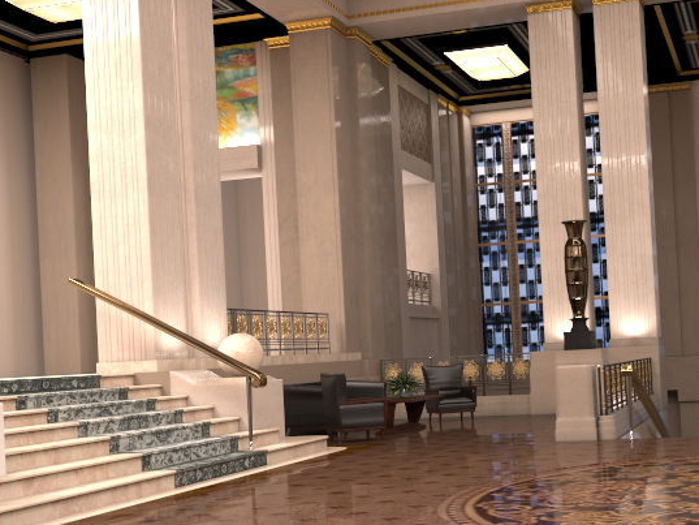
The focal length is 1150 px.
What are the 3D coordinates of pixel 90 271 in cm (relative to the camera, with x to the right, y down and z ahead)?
(-440, 18, 2007)

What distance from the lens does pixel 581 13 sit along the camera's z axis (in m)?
18.5

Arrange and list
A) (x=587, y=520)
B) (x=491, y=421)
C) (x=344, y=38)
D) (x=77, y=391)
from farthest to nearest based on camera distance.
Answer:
(x=344, y=38) > (x=491, y=421) > (x=77, y=391) > (x=587, y=520)

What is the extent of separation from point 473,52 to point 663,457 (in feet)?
41.0

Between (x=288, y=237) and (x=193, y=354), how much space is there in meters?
5.82

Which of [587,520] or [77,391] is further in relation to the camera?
[77,391]

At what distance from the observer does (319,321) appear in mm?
17471

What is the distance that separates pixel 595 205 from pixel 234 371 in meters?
14.1

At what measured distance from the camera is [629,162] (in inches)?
678

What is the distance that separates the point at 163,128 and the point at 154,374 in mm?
2765

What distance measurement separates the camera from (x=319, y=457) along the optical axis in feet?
38.5

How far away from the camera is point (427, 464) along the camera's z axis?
10368 mm

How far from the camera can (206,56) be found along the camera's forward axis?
14.3 m

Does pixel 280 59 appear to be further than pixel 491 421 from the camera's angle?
Yes

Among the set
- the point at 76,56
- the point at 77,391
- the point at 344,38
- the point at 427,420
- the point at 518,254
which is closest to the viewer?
the point at 77,391

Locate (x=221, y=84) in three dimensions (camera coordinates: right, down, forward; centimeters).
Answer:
(-212, -298, 1979)

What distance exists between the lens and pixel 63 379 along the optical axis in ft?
37.3

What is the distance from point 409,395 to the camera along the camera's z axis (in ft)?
49.5

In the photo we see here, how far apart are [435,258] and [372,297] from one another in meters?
4.66

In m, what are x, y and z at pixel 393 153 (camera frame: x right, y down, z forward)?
(0.81, -1.97, 20.89)

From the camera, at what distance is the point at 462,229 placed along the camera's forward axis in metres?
24.9

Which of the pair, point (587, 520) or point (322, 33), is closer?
point (587, 520)

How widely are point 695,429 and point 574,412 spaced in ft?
38.8
